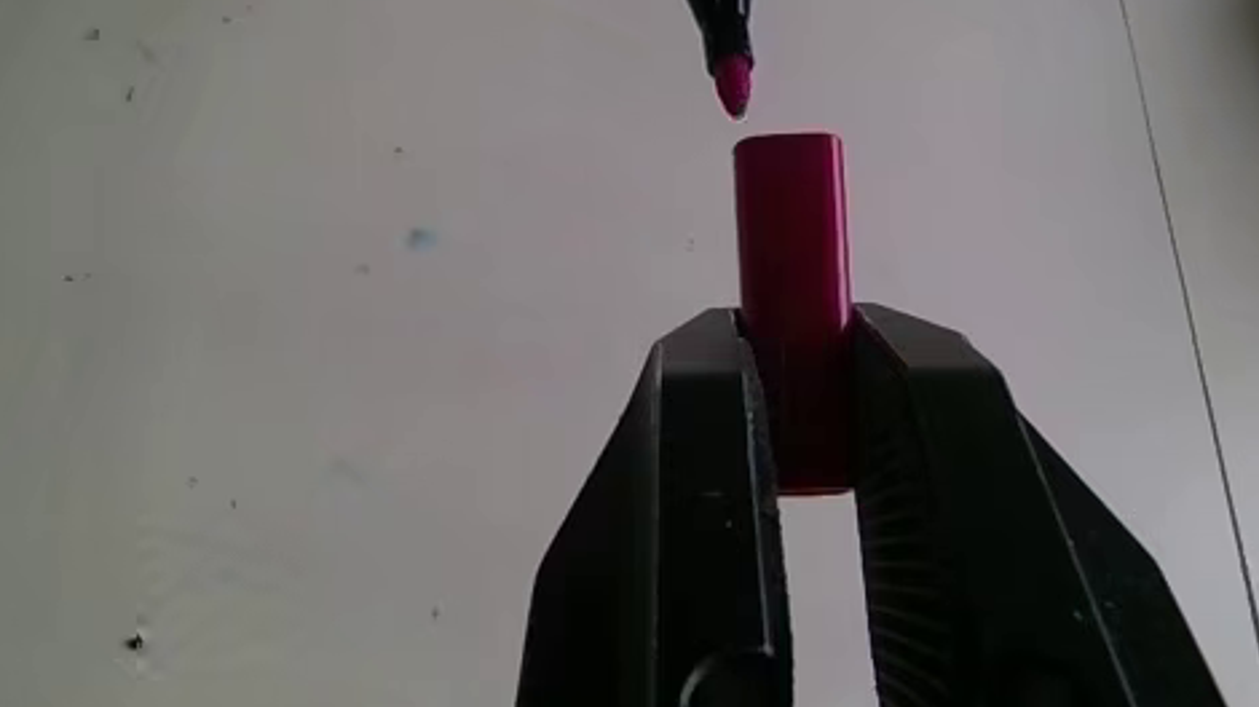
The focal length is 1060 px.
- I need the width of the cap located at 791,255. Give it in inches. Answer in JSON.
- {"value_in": 0.4}
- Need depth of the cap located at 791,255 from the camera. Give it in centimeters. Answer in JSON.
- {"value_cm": 9.8}
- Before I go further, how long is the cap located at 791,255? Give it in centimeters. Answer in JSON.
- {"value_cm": 3.4}
